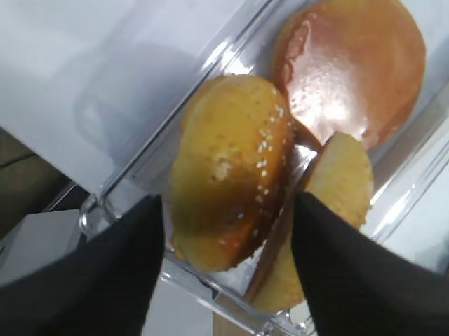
<question>What's the spacing between the jaw tips and the golden sesame-seeded bun @ <232, 168>? A rough figure will do. Use a full sentence.</question>
<answer>The gap between the jaw tips and the golden sesame-seeded bun @ <232, 168> is about 0.02 m.</answer>
